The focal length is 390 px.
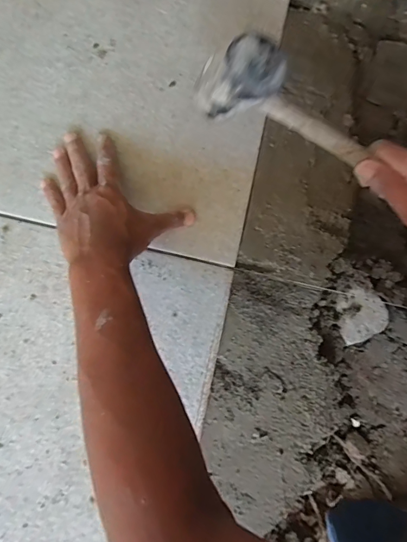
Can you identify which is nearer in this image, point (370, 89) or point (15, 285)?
point (15, 285)

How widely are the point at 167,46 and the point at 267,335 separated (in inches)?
15.40

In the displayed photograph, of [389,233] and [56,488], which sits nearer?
[56,488]

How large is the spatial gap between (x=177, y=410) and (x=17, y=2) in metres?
0.55

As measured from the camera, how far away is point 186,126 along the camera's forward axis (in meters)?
0.47

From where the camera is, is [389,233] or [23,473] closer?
[23,473]

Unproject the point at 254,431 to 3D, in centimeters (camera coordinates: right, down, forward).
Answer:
(5.6, 17.8, 46.5)

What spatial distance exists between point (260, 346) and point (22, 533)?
0.32 metres

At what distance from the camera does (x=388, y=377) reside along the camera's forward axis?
53.7cm

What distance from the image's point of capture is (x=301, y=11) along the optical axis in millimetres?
502

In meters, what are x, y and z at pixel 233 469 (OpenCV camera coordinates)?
(0.031, 0.216, 0.460)

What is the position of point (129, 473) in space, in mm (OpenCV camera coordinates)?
(-46, 121, 248)

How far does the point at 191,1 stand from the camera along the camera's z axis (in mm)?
485

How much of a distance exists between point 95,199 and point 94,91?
0.17 m

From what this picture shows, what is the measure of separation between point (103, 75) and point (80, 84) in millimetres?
32

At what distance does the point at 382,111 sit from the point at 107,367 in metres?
0.49

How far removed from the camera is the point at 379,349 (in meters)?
0.54

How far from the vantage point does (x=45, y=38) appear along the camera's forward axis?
471mm

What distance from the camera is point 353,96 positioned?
0.51 metres

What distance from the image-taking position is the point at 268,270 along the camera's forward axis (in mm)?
476

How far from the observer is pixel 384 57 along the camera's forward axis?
0.52 m
